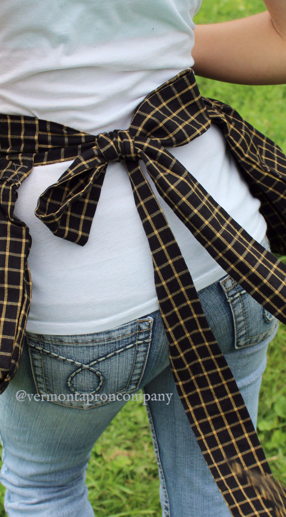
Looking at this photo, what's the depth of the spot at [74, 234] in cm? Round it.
85 cm
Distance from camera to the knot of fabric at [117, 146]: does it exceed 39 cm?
yes
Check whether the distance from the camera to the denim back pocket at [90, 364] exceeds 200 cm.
no
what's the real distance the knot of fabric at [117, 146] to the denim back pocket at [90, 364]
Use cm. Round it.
26 cm
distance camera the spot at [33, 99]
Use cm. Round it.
84 cm
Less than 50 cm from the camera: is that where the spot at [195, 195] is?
no
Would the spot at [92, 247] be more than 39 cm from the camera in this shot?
yes
